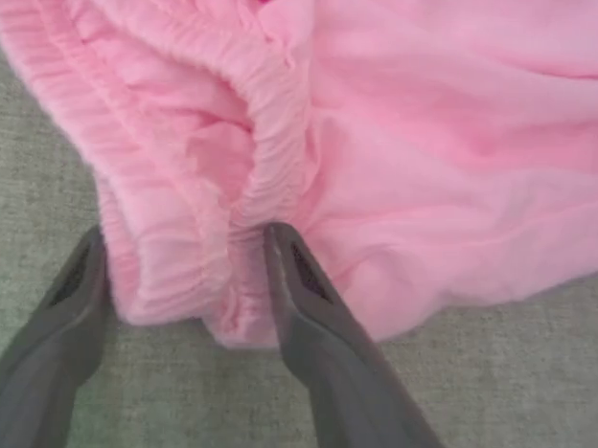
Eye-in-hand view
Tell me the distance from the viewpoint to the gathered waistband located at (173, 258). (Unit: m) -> It's roughly 0.084m from the lens.
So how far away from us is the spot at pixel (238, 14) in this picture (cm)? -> 9.9cm.
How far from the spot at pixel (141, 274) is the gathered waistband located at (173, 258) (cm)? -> That's roughly 0.7cm.
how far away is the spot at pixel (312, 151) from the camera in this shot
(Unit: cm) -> Estimated at 10.7cm.
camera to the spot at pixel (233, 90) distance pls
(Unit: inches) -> 3.7in or so.
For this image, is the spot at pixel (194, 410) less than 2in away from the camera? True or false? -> false
